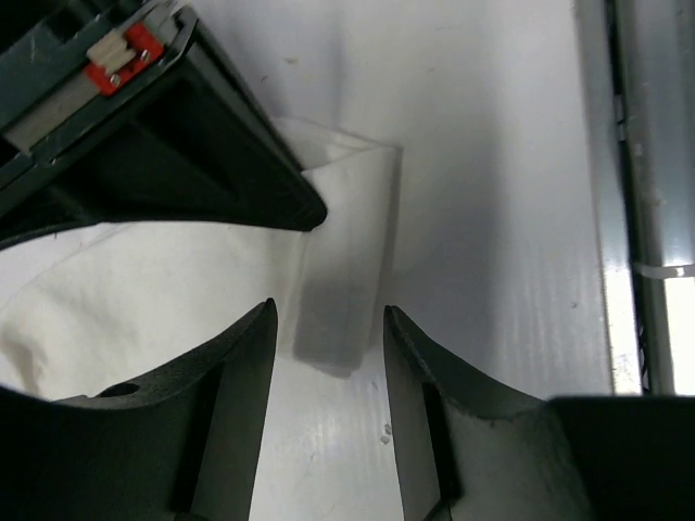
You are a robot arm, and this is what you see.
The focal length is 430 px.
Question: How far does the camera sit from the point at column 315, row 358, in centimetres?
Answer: It's 18.9 cm away.

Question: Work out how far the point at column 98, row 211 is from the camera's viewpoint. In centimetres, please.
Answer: Around 13.8 cm.

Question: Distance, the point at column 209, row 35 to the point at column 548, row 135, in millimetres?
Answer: About 124 mm.

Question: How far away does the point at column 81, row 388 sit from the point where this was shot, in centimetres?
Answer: About 25.2 cm.

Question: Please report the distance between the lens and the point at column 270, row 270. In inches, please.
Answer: Depth: 7.7 in.

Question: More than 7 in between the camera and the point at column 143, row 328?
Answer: yes

